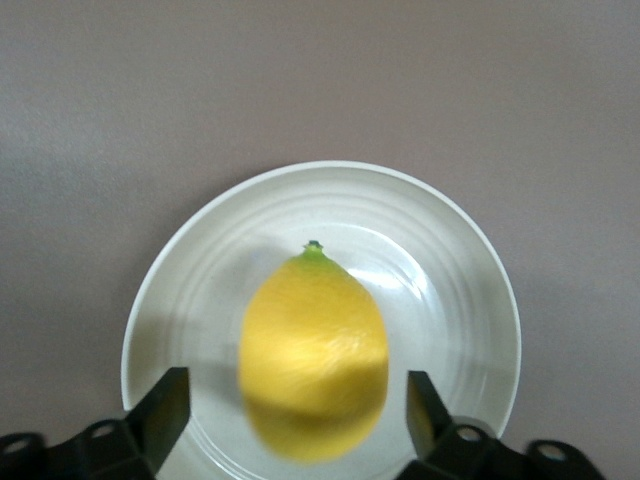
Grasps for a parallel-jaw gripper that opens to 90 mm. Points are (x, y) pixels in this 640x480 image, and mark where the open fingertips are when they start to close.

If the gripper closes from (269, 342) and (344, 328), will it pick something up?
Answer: No

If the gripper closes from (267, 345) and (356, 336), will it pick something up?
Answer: No

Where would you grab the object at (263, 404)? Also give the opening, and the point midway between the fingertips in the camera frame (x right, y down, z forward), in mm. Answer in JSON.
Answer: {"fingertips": [[214, 345], [402, 336]], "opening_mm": 89, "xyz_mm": [-5, 45, 181]}

